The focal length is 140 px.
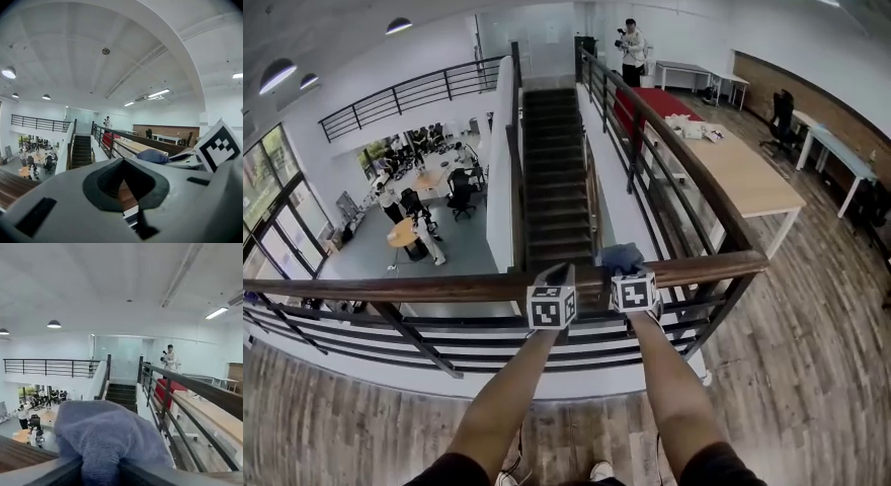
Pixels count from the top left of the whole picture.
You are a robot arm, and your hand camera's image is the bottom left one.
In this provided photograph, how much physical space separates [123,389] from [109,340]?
10.715 feet

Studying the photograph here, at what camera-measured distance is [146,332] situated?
20.733ft

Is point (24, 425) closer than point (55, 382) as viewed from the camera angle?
Yes

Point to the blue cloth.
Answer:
(108, 433)

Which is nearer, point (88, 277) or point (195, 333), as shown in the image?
point (88, 277)

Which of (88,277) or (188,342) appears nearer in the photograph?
(88,277)

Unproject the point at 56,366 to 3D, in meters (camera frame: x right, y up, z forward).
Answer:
(-3.318, -0.049, 6.681)

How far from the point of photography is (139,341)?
805.8 centimetres

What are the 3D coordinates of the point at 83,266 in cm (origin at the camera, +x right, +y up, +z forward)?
(-99.1, 283.0, 360.3)

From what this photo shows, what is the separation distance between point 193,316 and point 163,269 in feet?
10.192

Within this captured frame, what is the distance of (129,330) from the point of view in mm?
6374

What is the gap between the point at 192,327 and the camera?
237.87 inches

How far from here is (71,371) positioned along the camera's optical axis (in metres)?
6.679

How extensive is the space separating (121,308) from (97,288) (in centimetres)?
149.2

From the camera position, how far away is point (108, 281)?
4495 mm

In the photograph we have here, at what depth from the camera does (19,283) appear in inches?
145.33

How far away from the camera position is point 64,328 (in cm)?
641.0

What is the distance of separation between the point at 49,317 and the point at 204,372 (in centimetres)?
765.0
